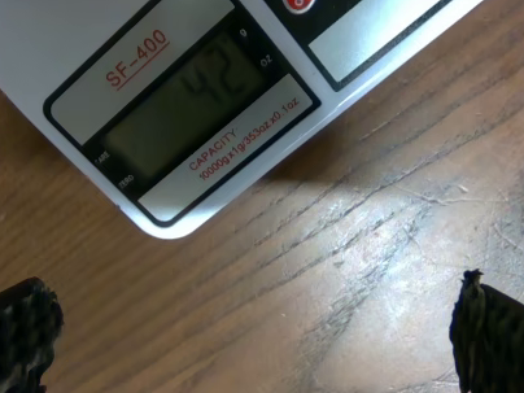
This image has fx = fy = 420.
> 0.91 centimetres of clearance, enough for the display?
No.
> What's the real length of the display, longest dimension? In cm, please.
About 5.1 centimetres.
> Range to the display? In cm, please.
About 12.9 centimetres.
